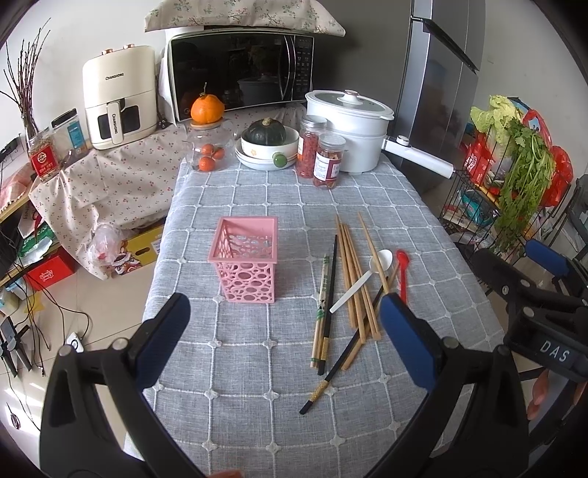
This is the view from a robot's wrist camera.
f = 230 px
> I'm wondering whether the pink basket is less wide than 6 inches.
A: No B: Yes
B
> Which is the closer of the two, the pink basket or the gray checked cloth?
A: the pink basket B: the gray checked cloth
B
> depth of the pale wooden chopstick at (374, 251)
A: 26.5 inches B: 91.3 inches C: 49.2 inches D: 14.3 inches
D
> What is the Euclidean distance between the pale wooden chopstick at (374, 251) and the gray checked cloth at (235, 382)?
A: 23.6 inches B: 11.6 inches
B
> how far the pink basket at (243, 251) from the bowl at (258, 152)
A: 11.0 inches B: 45.0 inches C: 22.2 inches
A
